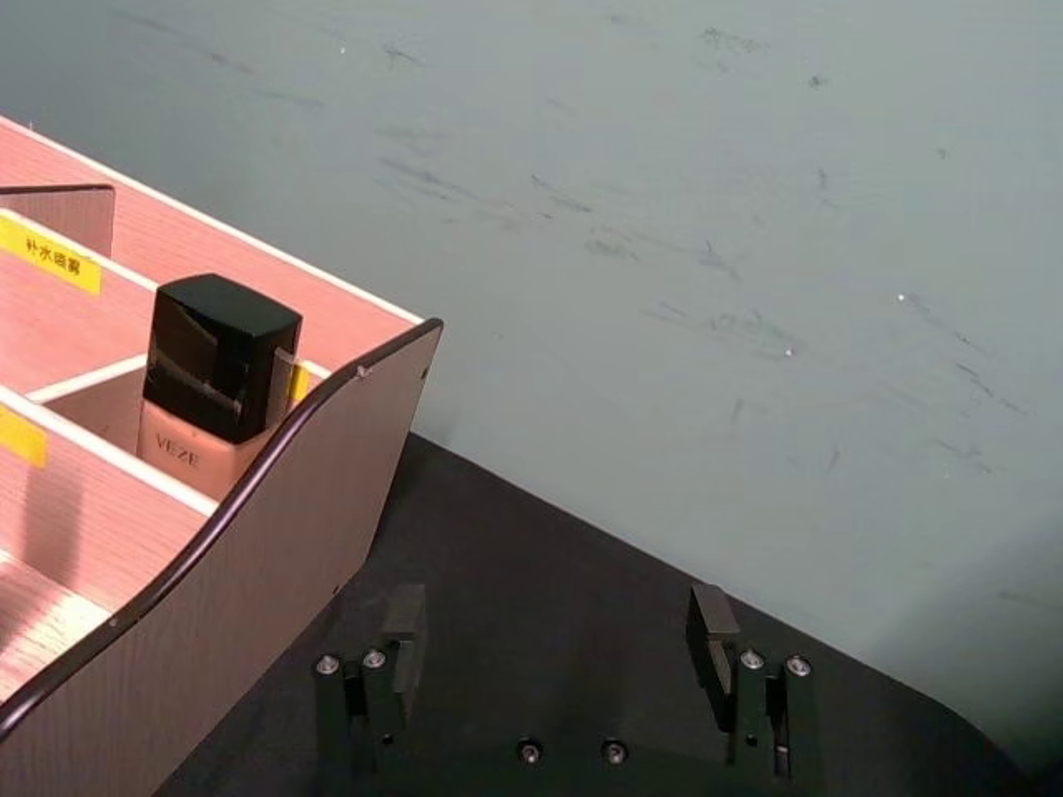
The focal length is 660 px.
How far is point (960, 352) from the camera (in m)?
0.347
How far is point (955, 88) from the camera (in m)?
0.309
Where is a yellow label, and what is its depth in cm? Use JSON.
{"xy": [30, 244], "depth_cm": 24.8}
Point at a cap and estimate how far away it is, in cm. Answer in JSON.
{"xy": [223, 341], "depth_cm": 19.3}
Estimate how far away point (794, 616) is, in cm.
43.1
